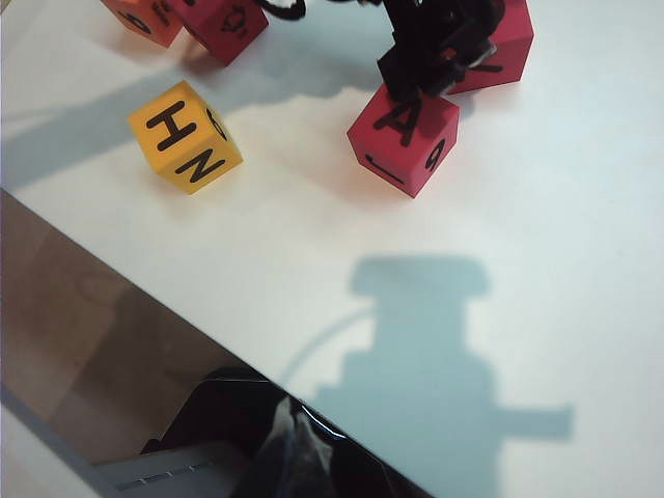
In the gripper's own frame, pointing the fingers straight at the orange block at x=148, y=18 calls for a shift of 14.6cm left and 4.1cm up.
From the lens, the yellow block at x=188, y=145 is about 31.9cm away.
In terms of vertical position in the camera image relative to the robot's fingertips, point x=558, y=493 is further down.
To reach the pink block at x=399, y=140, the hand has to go right.
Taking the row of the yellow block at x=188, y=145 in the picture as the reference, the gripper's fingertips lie below it.
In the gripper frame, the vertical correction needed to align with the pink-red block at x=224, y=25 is 3.8cm up.
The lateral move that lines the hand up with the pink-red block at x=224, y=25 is 8.3cm left.
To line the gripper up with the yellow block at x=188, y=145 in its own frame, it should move 9.7cm left and 2.6cm down.
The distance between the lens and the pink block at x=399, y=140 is 28.9cm.
